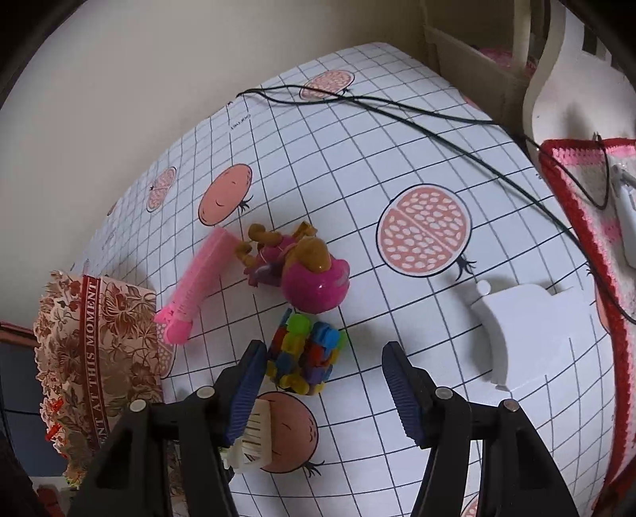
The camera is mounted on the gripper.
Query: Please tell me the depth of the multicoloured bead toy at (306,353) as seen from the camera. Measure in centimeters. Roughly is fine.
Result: 12 cm
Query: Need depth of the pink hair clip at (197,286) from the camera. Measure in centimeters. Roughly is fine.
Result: 17 cm
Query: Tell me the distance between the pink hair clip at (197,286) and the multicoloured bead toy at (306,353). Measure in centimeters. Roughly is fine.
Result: 11 cm
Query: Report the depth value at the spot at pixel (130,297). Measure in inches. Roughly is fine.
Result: 7 in
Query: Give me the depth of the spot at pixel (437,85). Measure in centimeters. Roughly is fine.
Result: 17 cm
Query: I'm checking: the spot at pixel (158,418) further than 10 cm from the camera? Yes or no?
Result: no
